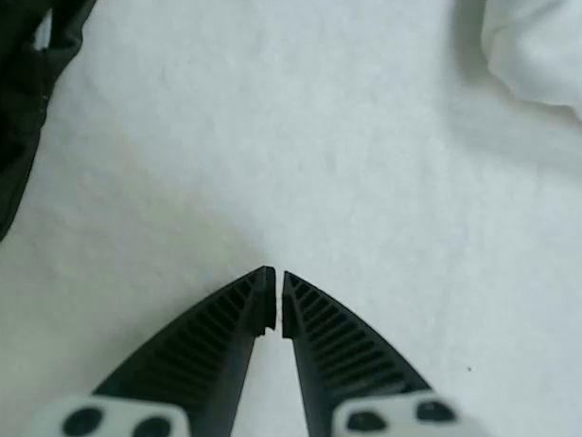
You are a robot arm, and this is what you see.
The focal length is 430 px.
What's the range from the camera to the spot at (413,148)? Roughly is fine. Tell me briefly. About 14 cm.
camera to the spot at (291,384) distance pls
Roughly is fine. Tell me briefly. Depth: 13 cm.
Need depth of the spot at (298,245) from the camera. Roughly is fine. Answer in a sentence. I'd estimate 13 cm.
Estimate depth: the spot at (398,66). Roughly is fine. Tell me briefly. Roughly 14 cm.
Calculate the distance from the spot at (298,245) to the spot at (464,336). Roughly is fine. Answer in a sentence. It's about 6 cm.
